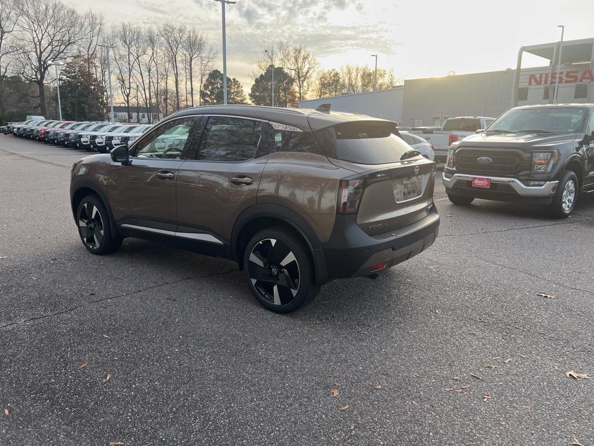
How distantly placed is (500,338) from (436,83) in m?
43.2

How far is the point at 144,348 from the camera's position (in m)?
3.25

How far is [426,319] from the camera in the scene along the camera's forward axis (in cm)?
377

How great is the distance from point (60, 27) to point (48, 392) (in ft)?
238

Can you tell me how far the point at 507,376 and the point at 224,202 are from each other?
2567 mm

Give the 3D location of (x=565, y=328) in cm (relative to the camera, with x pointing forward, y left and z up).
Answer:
(363, -216, -85)

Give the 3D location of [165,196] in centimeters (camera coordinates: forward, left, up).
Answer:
(452, 132, 26)

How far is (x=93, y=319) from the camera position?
370 centimetres

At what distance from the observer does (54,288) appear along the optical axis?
171 inches

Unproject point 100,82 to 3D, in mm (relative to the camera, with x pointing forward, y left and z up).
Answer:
(68625, 29997, 21338)

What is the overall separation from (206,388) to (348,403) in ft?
2.86

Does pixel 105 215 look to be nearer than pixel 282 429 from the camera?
No

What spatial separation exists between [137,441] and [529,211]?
824 centimetres

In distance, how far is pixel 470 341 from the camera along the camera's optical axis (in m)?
3.40

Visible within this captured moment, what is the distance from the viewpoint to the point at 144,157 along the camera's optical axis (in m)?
4.84

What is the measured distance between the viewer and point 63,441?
2.31 meters

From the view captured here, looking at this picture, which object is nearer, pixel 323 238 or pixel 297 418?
pixel 297 418

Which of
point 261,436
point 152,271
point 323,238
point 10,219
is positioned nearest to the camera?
point 261,436

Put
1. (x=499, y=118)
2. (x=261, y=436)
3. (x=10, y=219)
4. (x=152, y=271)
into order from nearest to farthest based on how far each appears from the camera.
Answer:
(x=261, y=436), (x=152, y=271), (x=10, y=219), (x=499, y=118)

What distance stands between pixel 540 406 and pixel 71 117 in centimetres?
8173

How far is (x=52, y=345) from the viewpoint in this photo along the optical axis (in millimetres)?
3285

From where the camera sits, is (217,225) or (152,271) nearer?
(217,225)

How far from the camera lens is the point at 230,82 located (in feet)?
260
